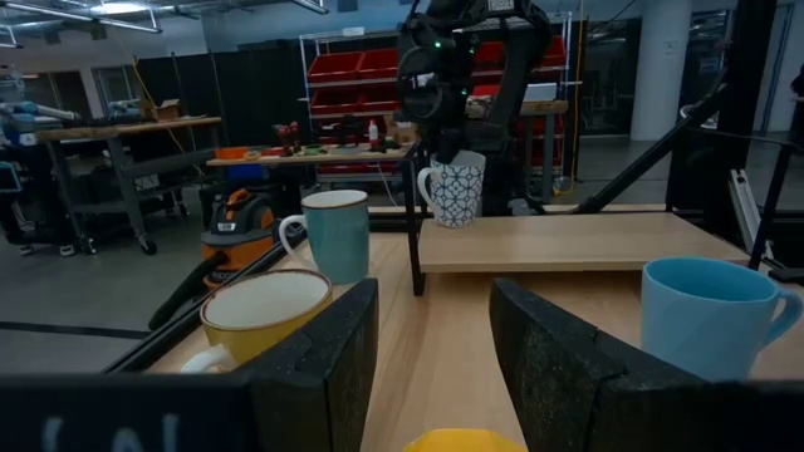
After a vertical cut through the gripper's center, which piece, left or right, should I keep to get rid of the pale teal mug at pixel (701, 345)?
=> left
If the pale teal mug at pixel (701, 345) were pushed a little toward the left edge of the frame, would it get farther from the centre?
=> no
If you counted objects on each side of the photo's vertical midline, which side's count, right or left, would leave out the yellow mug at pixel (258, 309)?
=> right
